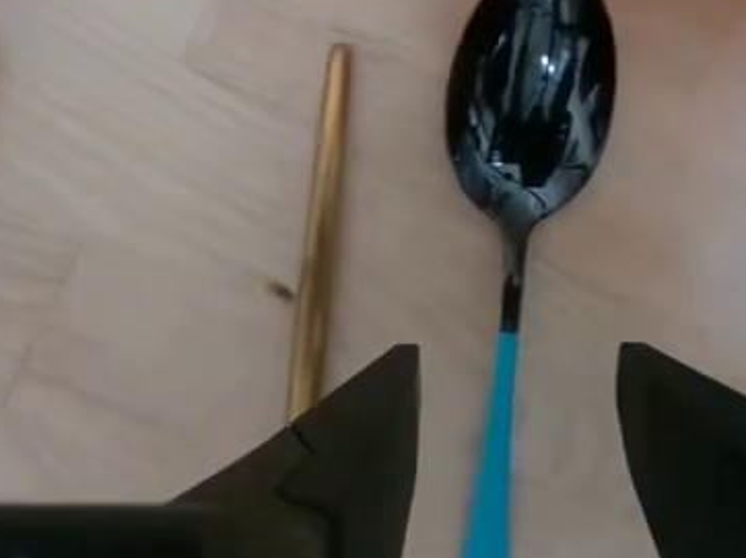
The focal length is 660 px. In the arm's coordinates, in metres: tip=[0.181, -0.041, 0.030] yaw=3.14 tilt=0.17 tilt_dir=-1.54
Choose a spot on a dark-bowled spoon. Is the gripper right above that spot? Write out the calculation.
Dark-bowled spoon: at (534, 77)
Going straight down, the gripper lands at: (499, 301)
Gap right in the image ~ 0.005 m
Gap up in the image ~ 0.049 m
Image right, in the arm's axes = (cos(yaw), sin(yaw)) = (cos(3.14), sin(3.14)) = (-1.000, 0.002)
Image up, in the arm's axes = (-sin(yaw), cos(yaw)) = (-0.002, -1.000)
Move = gap right * image right + gap up * image up = 0.005 * (-1.000, 0.002) + 0.049 * (-0.002, -1.000) = (-0.005, -0.049) m
New position = tip + move = (0.181, -0.041) + (-0.005, -0.049) = (0.176, -0.090) m
Distance to move = sqrt((-0.005)**2 + (-0.049)**2) = 0.049 m
Lined up (within 0.02 m)? 0.049 >= 0.02, so no
